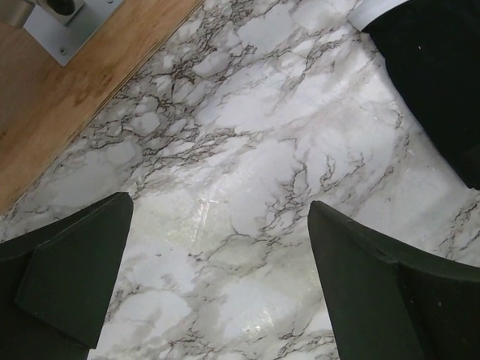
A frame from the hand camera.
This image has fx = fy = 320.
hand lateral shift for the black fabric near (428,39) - right: 19.1 cm
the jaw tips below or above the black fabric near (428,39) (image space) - below
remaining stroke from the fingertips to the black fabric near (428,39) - 19.3 cm
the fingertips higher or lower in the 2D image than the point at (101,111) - lower
